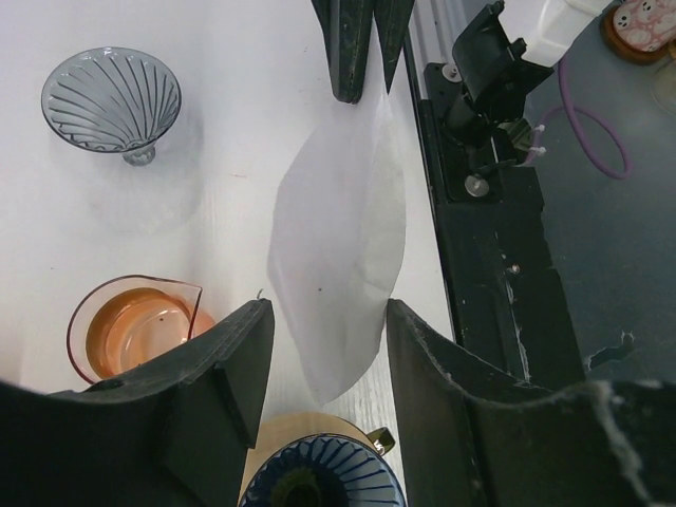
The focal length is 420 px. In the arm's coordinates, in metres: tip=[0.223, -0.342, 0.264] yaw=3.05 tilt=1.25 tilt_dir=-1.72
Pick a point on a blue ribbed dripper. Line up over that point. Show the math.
Blue ribbed dripper: at (322, 484)
Going straight down, the gripper lands at: (329, 303)
Offset right in the picture ~ 0.021 m
Offset up in the picture ~ -0.086 m
Picture right, in the arm's axes = (cos(yaw), sin(yaw)) = (cos(3.05), sin(3.05)) = (-0.996, 0.091)
Picture up, in the arm's axes = (-sin(yaw), cos(yaw)) = (-0.091, -0.996)
Move = offset right * picture right + offset up * picture up = 0.021 * (-0.996, 0.091) + (-0.086) * (-0.091, -0.996) = (-0.013, 0.088) m
Goal = tip + move = (0.223, -0.342) + (-0.013, 0.088) = (0.210, -0.254) m
Distance to move = sqrt((-0.013)**2 + 0.088**2) = 0.089 m
Lined up to begin with (within 0.02 m)? 0.089 >= 0.02, so no
